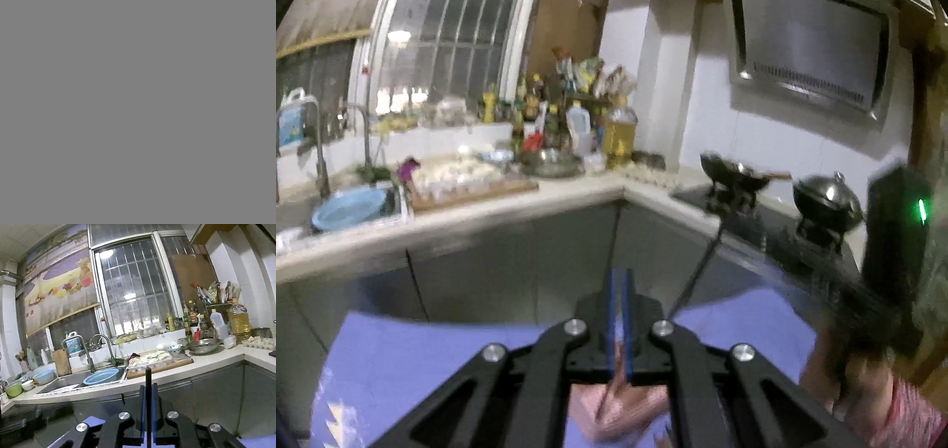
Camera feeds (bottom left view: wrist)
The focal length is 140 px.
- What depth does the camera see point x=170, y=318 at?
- About 119.8 centimeters.
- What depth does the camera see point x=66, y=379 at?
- About 106.8 centimeters.
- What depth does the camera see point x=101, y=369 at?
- About 106.9 centimeters.
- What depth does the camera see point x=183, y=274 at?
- About 121.7 centimeters.
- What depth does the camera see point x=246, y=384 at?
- About 60.6 centimeters.
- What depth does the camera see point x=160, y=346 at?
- About 106.8 centimeters.
